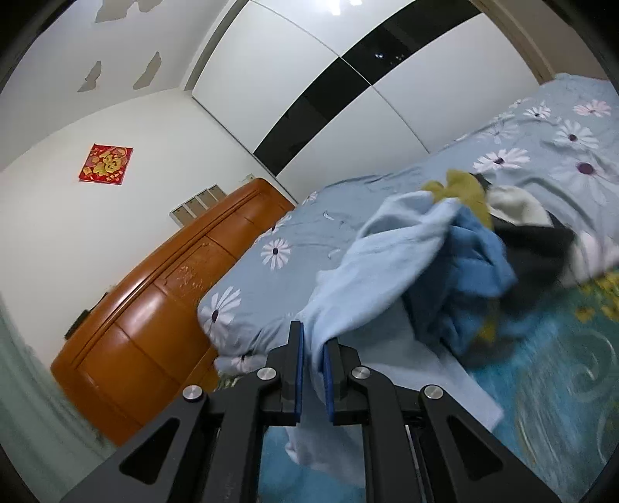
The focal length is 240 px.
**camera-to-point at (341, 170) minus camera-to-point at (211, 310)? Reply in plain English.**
The camera's distance to the point at (341, 170) is greater than its distance to the point at (211, 310) by 752 millimetres.

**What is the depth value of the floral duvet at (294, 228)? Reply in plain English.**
From the lens, the floral duvet at (294, 228) is about 1076 millimetres away.

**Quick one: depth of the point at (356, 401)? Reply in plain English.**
Seen from the camera, the point at (356, 401) lies at a depth of 66 millimetres.

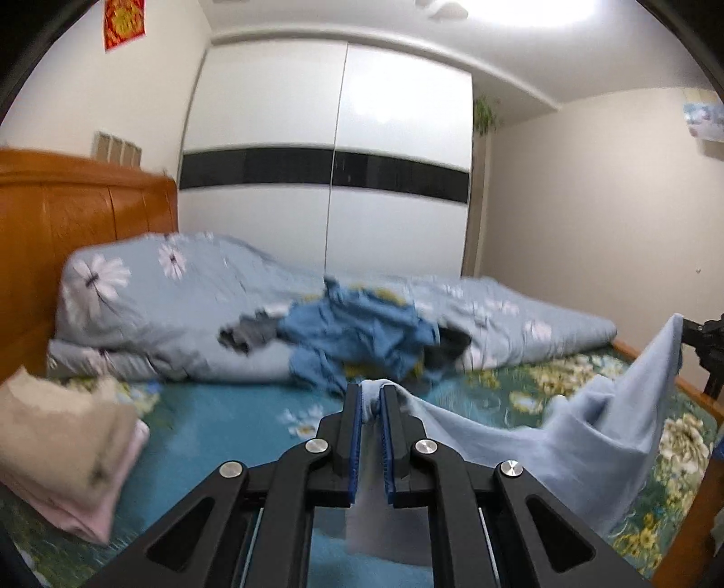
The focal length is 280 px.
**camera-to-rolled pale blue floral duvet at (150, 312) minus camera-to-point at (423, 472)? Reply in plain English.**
The camera's distance to the rolled pale blue floral duvet at (150, 312) is greater than its distance to the point at (423, 472) by 451 millimetres.

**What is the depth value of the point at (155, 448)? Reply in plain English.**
From the lens, the point at (155, 448) is about 312 millimetres away.

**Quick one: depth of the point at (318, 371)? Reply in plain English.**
Seen from the camera, the point at (318, 371) lies at a depth of 560 millimetres.

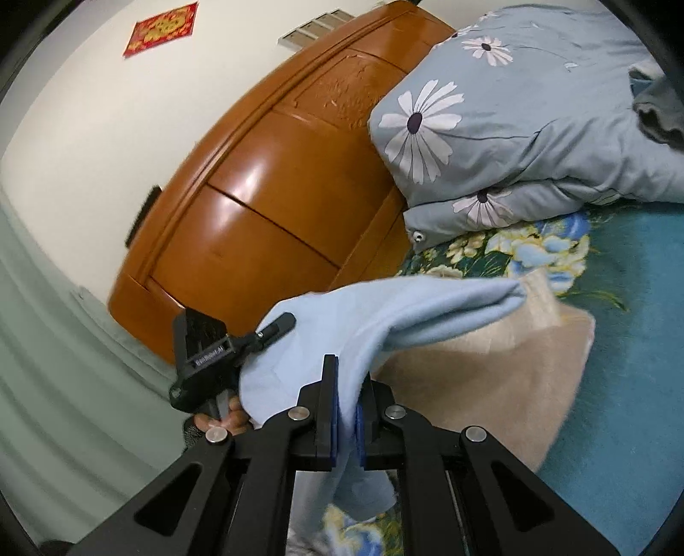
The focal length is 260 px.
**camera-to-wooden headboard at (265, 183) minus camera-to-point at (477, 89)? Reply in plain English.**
The camera's distance to the wooden headboard at (265, 183) is greater than its distance to the point at (477, 89) by 213 millimetres.

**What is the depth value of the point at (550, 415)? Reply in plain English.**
From the lens, the point at (550, 415) is about 127 millimetres away.

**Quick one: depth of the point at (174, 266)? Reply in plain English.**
Seen from the camera, the point at (174, 266) lies at a depth of 511 millimetres.

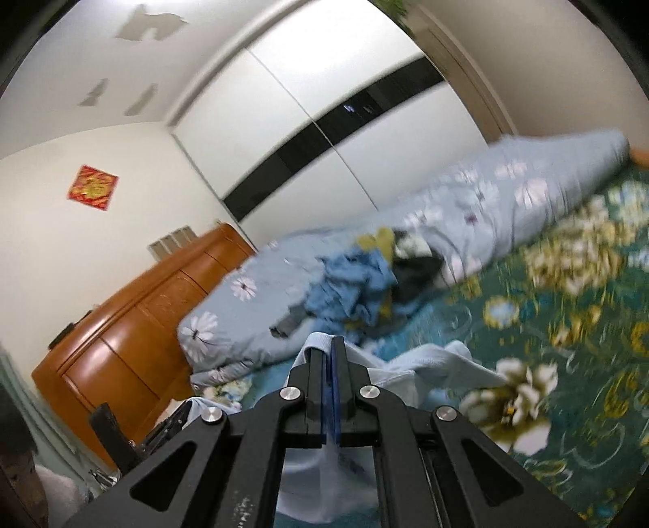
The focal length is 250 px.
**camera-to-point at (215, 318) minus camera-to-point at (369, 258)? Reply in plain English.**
The camera's distance to the point at (215, 318) is greater than its distance to the point at (369, 258) by 380 millimetres.

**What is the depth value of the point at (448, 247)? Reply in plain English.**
From the lens, the point at (448, 247) is about 589 millimetres away.

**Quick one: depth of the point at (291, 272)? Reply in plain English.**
Seen from the camera, the point at (291, 272) lies at a depth of 1336 millimetres.

